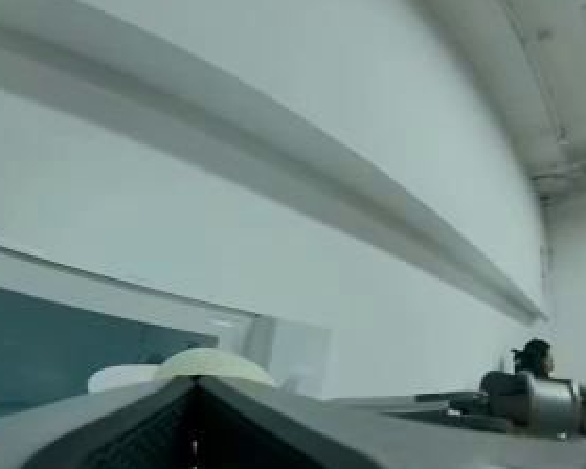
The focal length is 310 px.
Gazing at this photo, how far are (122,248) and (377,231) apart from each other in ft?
2.99

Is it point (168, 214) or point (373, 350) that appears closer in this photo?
point (168, 214)

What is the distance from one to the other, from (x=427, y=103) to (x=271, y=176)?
952mm

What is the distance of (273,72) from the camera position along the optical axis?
698mm

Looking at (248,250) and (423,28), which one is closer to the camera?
(248,250)

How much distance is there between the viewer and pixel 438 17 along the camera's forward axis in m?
2.01

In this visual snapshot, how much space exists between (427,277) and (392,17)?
1201 millimetres

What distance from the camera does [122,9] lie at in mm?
452

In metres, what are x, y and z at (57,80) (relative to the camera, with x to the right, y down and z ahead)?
(-0.469, -0.328, 0.488)

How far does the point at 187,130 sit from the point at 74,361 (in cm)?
55.5

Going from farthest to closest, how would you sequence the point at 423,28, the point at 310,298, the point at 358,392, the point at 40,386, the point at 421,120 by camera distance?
the point at 423,28 > the point at 421,120 > the point at 358,392 > the point at 310,298 > the point at 40,386

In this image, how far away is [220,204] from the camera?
0.74 m

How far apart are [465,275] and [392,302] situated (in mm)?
882

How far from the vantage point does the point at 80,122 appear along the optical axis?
519 millimetres

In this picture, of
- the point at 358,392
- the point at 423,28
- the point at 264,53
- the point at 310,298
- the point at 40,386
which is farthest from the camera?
the point at 423,28

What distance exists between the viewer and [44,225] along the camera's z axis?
17.97 inches

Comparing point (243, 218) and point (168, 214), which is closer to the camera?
point (168, 214)

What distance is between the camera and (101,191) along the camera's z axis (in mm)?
540

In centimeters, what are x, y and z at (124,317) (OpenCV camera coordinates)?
(-14.7, 7.7, 24.9)

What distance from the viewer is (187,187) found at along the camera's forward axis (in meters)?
0.68

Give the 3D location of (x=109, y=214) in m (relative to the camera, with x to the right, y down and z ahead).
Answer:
(-0.357, -0.039, 0.548)

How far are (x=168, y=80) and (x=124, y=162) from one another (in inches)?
8.61

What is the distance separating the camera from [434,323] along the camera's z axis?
1.48 m
